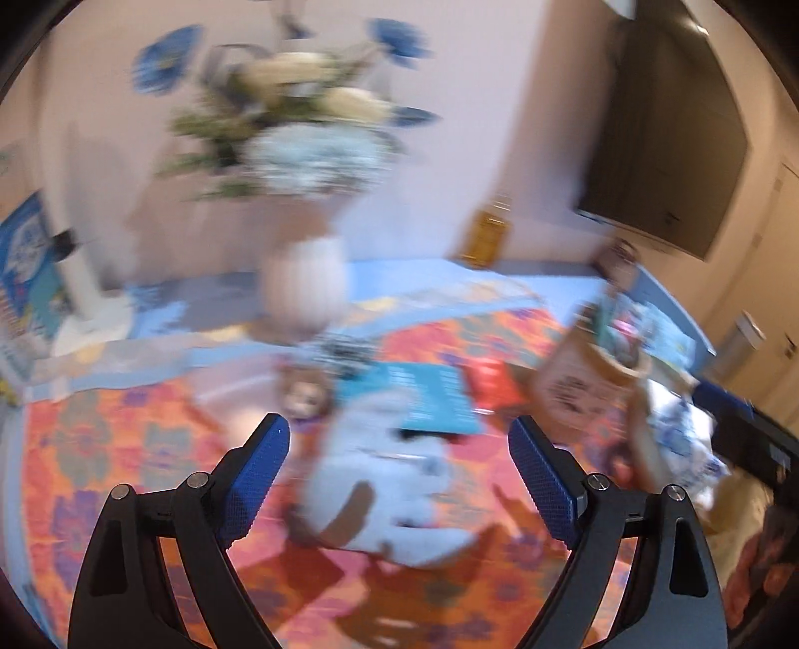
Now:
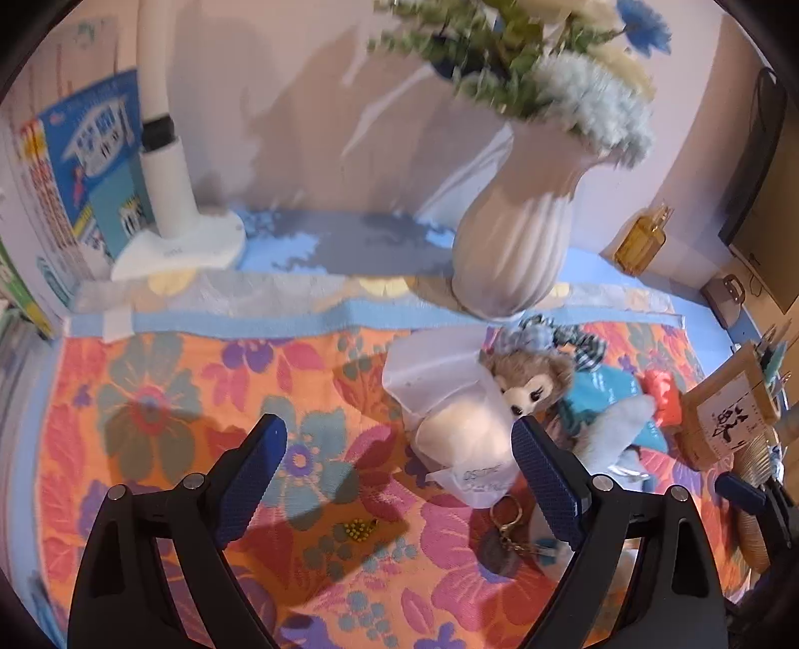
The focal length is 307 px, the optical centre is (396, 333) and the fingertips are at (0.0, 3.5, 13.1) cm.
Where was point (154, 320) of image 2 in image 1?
[82, 382]
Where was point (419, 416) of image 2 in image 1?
[229, 424]
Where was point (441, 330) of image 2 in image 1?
[238, 360]
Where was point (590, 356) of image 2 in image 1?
[362, 361]
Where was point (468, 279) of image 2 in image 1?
[277, 318]
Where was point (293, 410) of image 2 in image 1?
[162, 429]
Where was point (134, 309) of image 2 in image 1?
[69, 376]
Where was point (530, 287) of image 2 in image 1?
[318, 315]
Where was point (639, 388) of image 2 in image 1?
[461, 377]
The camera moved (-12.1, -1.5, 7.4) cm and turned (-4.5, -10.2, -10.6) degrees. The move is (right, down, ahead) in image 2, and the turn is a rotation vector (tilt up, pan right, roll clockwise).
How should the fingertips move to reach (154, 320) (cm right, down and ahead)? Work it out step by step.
In image 1: (82, 382)
Lens distortion: too large to triangulate
Depth ≈ 18.5 cm
Right of the camera ≈ -18.9 cm
Down from the camera ≈ -1.0 cm
Offset = (right, down, depth) − fingertips = (-18.9, -1.0, 18.5) − (0.0, 3.5, 13.1) = (-18.9, -4.5, 5.4) cm
Would closing now pinch that exact spot? no
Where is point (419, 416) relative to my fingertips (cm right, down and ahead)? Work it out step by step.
In image 1: (229, 424)
Lens distortion: too large to triangulate
Depth ≈ 15.2 cm
Right of the camera = (x − centre x) × depth ÷ focal length = (419 − 396) × 15.2 ÷ 307 = 1.1 cm
Down from the camera = (y − centre y) × depth ÷ focal length = (416 − 333) × 15.2 ÷ 307 = 4.1 cm
Offset = (right, down, depth) − fingertips = (1.1, 4.1, 15.2) − (0.0, 3.5, 13.1) = (1.1, 0.6, 2.1) cm
Would closing now pinch that exact spot? no
